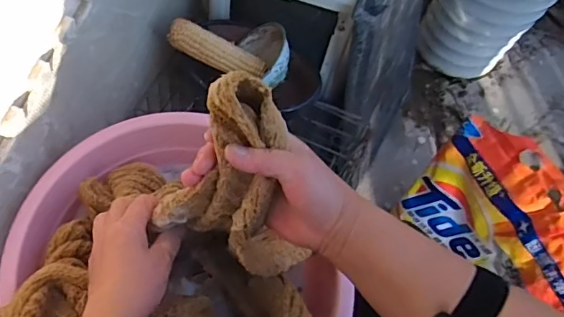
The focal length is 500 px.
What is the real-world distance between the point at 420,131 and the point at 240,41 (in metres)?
0.655

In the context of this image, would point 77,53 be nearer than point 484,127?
Yes

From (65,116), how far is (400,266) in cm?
42.4

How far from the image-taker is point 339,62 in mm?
806

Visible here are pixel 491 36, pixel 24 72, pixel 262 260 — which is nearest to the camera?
pixel 262 260

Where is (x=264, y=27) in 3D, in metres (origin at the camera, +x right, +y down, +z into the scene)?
(-0.030, -0.201, 0.761)

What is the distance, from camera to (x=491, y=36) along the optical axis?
1241 mm

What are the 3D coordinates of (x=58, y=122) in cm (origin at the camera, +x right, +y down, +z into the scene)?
(-27.3, -4.4, 56.7)

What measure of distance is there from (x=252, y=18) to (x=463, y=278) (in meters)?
0.551

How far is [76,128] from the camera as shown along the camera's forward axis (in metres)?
0.622

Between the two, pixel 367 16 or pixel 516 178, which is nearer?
pixel 367 16

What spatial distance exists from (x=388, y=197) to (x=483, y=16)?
1.499 feet

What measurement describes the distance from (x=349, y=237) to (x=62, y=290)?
0.866 feet

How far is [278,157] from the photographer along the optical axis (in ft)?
1.230

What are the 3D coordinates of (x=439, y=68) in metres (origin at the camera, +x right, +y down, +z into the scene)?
(0.398, -0.238, 1.387)

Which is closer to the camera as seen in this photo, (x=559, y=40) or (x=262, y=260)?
(x=262, y=260)

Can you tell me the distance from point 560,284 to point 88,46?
29.01 inches

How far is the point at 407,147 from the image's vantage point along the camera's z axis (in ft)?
4.163

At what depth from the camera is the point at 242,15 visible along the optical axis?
79.7cm

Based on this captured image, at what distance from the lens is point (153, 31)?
749mm

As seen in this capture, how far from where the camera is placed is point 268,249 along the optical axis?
0.476 metres

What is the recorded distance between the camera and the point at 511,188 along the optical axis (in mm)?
842

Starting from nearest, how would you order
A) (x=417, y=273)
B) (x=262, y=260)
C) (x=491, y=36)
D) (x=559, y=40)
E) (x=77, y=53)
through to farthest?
(x=417, y=273)
(x=262, y=260)
(x=77, y=53)
(x=491, y=36)
(x=559, y=40)
